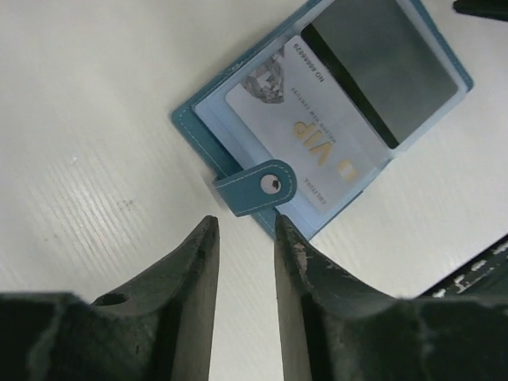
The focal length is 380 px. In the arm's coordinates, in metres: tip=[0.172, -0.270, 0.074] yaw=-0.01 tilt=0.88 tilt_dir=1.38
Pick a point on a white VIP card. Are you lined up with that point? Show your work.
White VIP card: at (290, 102)
Spot straight below the gripper: (225, 209)
Gap right in the picture ≈ 0.036 m
Gap up in the picture ≈ 0.057 m
Picture right, in the arm's axes = (cos(yaw), sin(yaw)) = (cos(-0.01), sin(-0.01)) = (1.000, -0.010)
Picture up, in the arm's axes = (-sin(yaw), cos(yaw)) = (0.010, 1.000)
Move = gap right × picture right + gap up × picture up = 0.036 × (1.000, -0.010) + 0.057 × (0.010, 1.000) = (0.037, 0.057) m
Target = tip + move = (0.172, -0.270) + (0.037, 0.057) = (0.209, -0.213) m
Length of the move = √(0.037² + 0.057²) = 0.068 m
Lined up (within 0.02 m)? 0.068 ≥ 0.02, so no
